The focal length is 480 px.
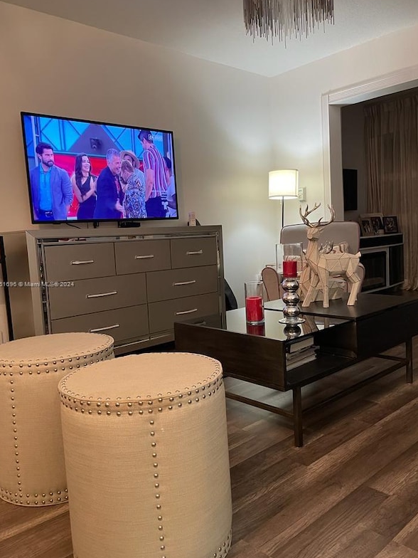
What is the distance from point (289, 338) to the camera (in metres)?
1.94

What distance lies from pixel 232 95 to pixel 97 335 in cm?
361

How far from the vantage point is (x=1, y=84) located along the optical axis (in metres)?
3.25

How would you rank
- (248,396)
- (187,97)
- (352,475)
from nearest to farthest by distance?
(352,475), (248,396), (187,97)

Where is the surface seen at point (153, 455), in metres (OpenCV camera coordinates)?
(-0.13, 0.42, 1.15)

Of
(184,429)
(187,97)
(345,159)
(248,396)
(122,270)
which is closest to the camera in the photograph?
(184,429)

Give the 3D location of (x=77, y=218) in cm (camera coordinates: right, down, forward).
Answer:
(-94, -43, 341)

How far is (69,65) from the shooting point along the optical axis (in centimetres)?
359

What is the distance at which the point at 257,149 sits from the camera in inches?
198

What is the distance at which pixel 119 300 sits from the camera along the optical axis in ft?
10.7

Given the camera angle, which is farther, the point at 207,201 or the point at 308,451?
the point at 207,201

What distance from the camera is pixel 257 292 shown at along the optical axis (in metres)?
2.34

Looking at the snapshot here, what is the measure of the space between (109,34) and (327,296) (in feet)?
9.16

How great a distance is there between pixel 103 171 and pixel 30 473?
8.09 ft

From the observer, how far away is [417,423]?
210 centimetres

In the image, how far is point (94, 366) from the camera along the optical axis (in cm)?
142

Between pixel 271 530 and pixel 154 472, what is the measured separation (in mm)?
496

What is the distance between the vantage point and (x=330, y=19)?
264cm

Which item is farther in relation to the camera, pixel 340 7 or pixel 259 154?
pixel 259 154

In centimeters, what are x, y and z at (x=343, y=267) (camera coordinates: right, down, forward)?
(70, -6, 247)

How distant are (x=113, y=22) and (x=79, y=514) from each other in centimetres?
354

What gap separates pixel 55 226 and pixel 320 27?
2.67 meters

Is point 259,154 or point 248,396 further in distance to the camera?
point 259,154
